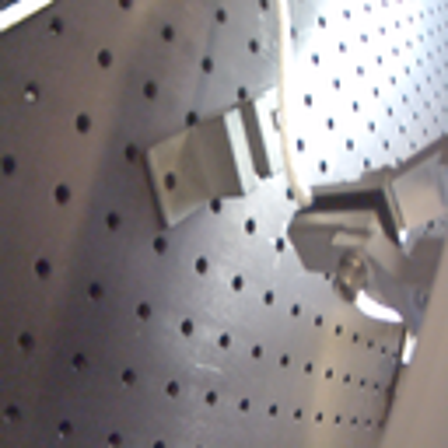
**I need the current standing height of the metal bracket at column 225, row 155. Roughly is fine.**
about 0.03m

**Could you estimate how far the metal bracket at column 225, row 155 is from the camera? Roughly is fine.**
about 0.16m

